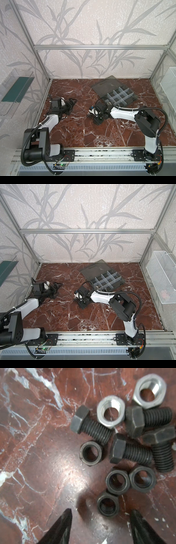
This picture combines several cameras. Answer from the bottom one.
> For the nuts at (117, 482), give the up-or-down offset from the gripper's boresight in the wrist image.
0.022 m up
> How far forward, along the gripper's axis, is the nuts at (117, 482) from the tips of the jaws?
0.015 m
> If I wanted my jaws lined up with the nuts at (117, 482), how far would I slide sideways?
0.019 m right
